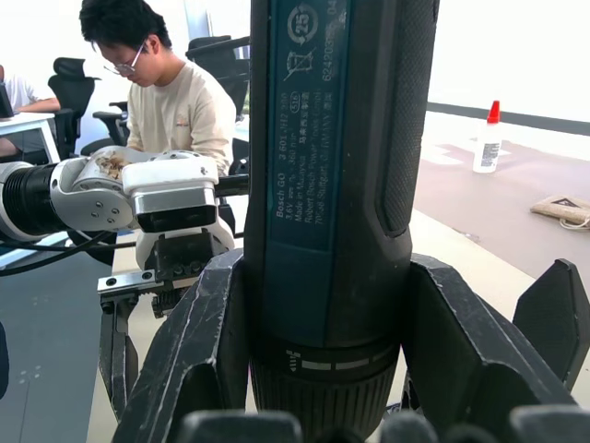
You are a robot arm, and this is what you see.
> As seen in the photo, which lies farther from the camera: the handle at (333, 185) or point (575, 269)?
point (575, 269)
> Find the distance between the seated person at (171, 101) and the camera. (Unit: cm) Digits only.
105.0
> Please report the distance between the lens and point (394, 57). (Unit: cm) Digits only.
6.0
> Is point (290, 219) less than 5 cm from the camera? Reply YES or NO.
NO.
> Distance between the seated person at (171, 101) and the handle at (333, 185) please
(Unit: cm) Digits only.
110.8
